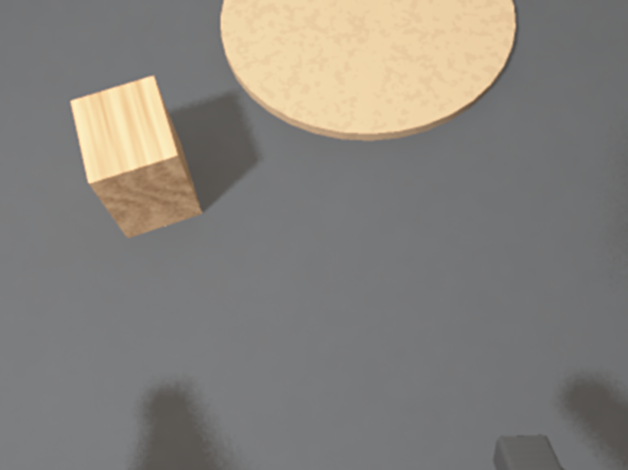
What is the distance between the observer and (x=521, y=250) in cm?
18.8

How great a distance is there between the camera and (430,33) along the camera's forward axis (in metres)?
0.217

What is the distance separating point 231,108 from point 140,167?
57mm

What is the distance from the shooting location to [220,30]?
0.227 metres

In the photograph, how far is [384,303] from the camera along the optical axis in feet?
0.598

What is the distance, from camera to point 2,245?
0.194 m

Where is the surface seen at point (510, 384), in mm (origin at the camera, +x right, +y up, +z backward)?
(51, -39, -172)

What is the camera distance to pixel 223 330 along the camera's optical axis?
0.181m

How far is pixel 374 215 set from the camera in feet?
0.636

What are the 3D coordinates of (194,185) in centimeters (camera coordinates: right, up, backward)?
(-3.8, 1.6, -20.0)

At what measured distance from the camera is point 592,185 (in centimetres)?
19.6

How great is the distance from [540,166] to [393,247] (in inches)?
2.11
